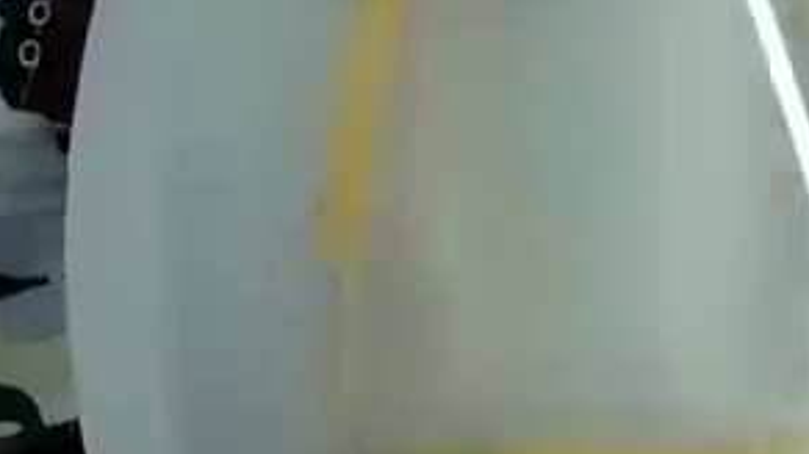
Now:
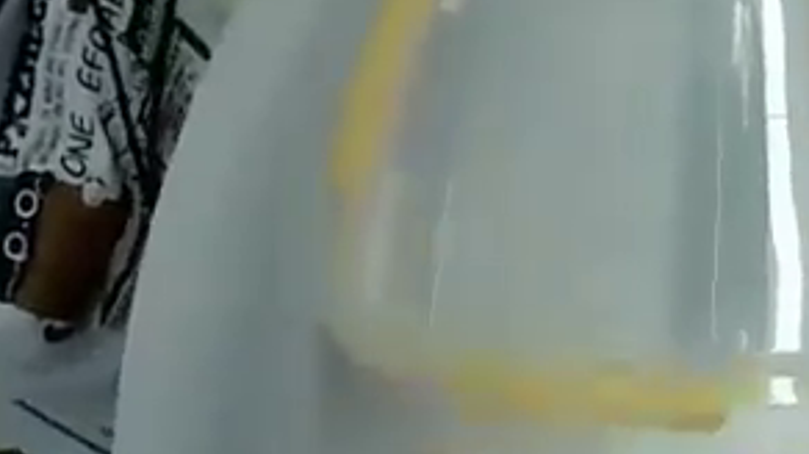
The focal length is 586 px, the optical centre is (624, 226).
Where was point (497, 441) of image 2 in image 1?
out of view
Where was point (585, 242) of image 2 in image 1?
out of view
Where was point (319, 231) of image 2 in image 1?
out of view
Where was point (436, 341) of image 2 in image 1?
out of view
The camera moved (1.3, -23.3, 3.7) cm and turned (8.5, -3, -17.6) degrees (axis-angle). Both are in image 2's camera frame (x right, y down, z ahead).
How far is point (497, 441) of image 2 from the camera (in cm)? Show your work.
Match in image 1: out of view, so can't triangulate
Estimated depth ~ 18.6 cm
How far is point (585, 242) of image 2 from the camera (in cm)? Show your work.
Match in image 1: out of view, so can't triangulate
Estimated depth ~ 21.2 cm
